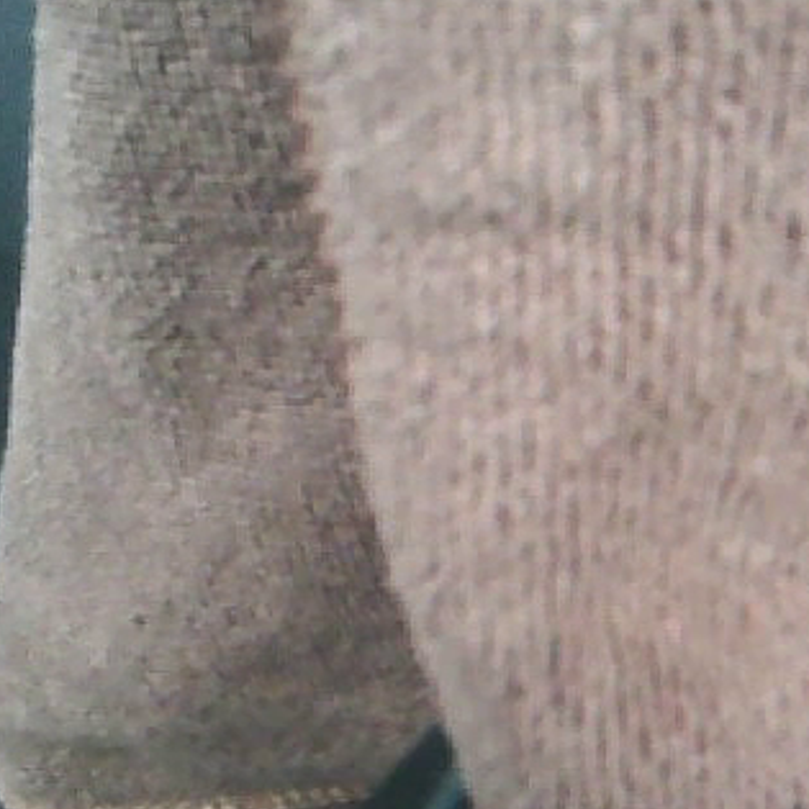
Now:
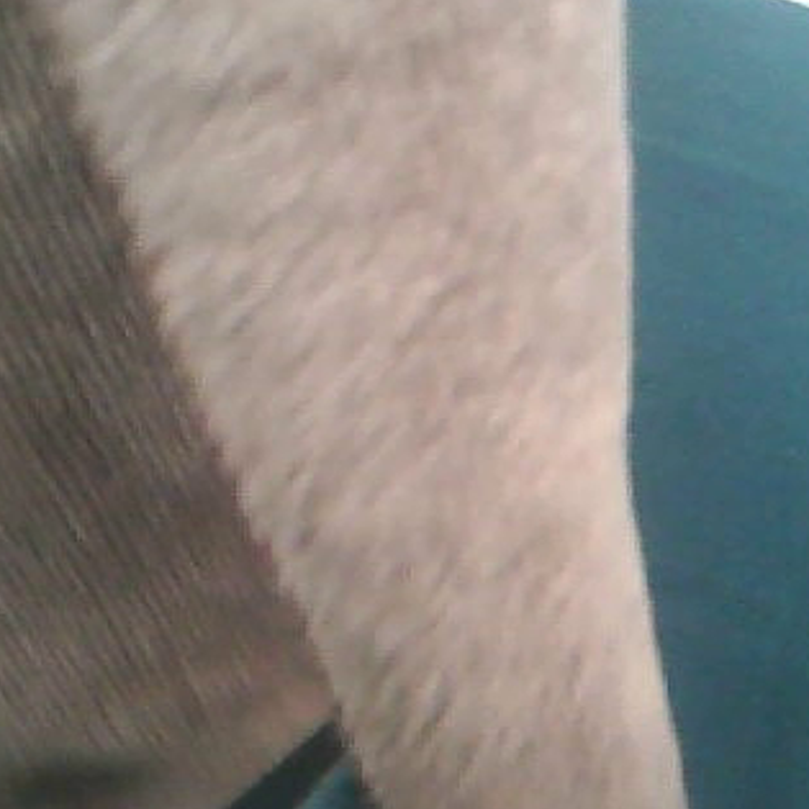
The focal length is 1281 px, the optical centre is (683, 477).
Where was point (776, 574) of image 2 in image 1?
out of view
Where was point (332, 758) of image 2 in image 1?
on the gripper
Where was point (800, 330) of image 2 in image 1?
out of view
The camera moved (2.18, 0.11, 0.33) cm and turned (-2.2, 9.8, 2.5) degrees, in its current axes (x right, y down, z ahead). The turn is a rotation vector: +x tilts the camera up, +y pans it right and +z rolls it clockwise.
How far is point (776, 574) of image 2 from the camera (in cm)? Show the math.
Match in image 1: out of view, so can't triangulate
Depth by eye ≈ 54.5 cm
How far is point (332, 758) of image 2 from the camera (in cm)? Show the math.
Match in image 1: it moves with the camera, so can't triangulate
Depth by eye ≈ 10.5 cm
